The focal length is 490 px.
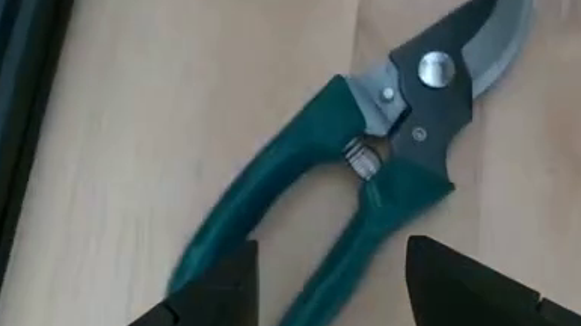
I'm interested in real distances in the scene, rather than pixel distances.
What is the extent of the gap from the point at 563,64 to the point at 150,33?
5.74 inches

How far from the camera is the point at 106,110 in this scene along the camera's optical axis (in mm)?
179

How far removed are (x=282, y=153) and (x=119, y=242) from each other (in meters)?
0.065

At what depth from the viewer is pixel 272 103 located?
0.172 meters

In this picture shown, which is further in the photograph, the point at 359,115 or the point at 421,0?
the point at 421,0

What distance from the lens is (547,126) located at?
0.519ft

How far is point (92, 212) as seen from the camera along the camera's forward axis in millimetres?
170

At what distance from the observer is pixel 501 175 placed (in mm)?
156

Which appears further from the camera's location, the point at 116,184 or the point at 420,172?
the point at 116,184

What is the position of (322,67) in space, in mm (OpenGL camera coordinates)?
(11, 34, -173)

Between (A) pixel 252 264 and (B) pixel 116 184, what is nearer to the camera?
(A) pixel 252 264

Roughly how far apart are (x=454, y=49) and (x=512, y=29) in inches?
0.79

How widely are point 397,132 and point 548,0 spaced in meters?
0.073

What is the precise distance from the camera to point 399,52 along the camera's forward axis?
0.160 meters

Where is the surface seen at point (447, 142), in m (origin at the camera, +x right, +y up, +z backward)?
(0.049, 0.006, -0.153)

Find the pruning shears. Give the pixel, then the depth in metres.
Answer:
(378,172), 0.151 metres

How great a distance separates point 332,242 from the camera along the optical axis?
0.519ft

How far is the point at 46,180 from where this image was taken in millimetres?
175
